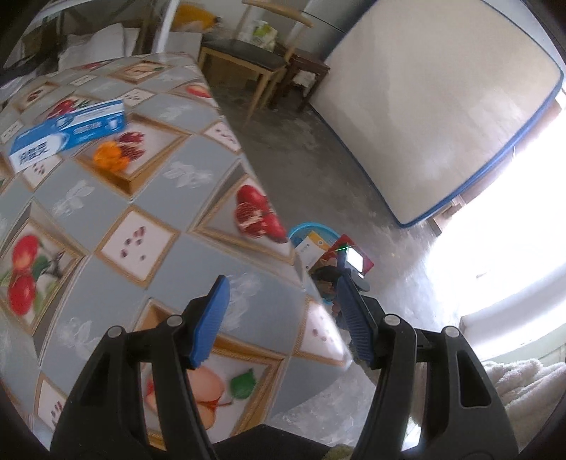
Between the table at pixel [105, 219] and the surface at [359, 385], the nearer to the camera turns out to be the table at pixel [105, 219].
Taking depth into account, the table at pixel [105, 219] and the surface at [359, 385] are 93.0 cm apart.
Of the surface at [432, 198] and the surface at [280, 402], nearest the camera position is the surface at [280, 402].
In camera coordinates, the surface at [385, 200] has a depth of 137.0 cm.
